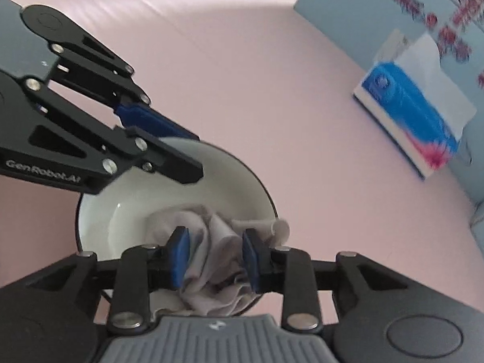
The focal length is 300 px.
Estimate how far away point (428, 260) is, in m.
0.256
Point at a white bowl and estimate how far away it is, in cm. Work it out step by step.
Pixel: (115, 211)
Edges: (78, 214), (251, 171)
Apparent size = √((251 − 78)² + (214 − 171)²) = 178 px
Real size ≈ 9.6 cm
Depth = focal length × real size / apparent size = 300 × 9.6 / 178 = 16.2 cm
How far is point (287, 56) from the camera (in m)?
0.384
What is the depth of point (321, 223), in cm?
24.5
